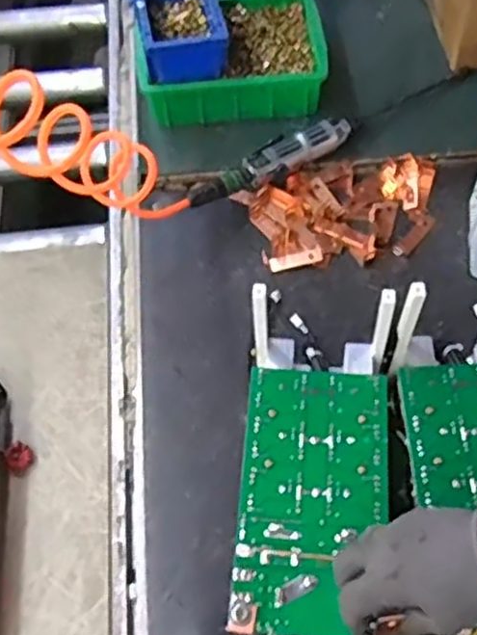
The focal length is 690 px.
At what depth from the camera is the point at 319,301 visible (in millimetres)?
824

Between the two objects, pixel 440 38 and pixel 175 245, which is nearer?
pixel 175 245

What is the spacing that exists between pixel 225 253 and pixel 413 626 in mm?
509

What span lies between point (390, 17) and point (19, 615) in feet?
3.191

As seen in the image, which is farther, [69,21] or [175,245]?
[69,21]

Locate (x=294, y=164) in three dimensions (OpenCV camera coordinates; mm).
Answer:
(71, -193, 870)

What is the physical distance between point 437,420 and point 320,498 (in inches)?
4.98

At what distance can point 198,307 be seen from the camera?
823 mm

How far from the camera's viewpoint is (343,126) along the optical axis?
894mm

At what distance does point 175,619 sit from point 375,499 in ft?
0.788

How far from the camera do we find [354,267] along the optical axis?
84.5 centimetres

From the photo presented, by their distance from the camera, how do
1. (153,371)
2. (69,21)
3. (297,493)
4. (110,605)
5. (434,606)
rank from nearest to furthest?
(434,606)
(297,493)
(110,605)
(153,371)
(69,21)

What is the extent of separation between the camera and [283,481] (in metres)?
0.582

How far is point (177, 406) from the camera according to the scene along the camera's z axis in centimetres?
77.3

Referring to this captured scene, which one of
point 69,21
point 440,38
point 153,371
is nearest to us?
point 153,371

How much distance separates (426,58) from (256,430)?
2.283 feet

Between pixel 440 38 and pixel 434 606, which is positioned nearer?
pixel 434 606

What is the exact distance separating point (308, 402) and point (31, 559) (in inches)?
13.08

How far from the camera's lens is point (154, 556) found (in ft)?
2.248

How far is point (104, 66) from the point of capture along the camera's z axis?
3.556 feet

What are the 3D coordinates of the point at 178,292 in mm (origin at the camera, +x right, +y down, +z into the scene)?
(-72, -30, 838)

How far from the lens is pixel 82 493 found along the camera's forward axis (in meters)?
0.731

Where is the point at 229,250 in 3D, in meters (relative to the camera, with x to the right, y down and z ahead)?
(-0.010, -0.084, 0.867)
